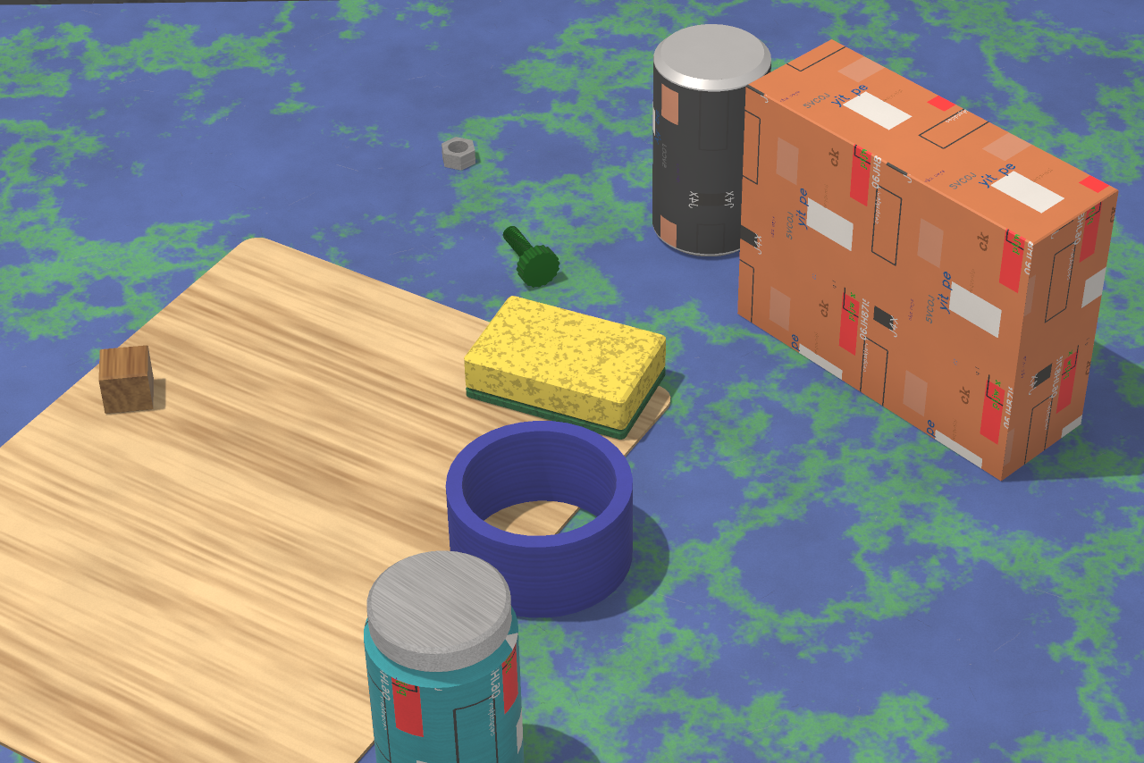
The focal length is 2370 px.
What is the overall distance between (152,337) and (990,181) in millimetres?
476

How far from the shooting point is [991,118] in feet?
4.889

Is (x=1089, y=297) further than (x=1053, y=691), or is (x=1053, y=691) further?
(x=1089, y=297)

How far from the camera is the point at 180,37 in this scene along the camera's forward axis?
5.180 ft

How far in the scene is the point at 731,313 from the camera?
1345mm

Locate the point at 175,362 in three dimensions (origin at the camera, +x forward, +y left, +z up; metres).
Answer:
(1.315, 0.220, 0.011)

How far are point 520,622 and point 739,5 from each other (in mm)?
589

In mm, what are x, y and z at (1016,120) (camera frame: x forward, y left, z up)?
(1488, -279, 164)

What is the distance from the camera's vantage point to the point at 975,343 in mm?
1199

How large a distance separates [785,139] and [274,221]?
1.120 feet

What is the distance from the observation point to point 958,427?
4.066ft

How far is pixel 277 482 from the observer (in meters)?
1.239

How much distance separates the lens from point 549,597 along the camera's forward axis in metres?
1.152

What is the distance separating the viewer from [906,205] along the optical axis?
3.906 ft

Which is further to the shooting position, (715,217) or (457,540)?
(715,217)

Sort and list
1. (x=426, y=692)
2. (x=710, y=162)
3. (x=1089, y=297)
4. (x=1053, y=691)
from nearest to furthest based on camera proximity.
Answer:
1. (x=426, y=692)
2. (x=1053, y=691)
3. (x=1089, y=297)
4. (x=710, y=162)

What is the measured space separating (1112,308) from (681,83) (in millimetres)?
276
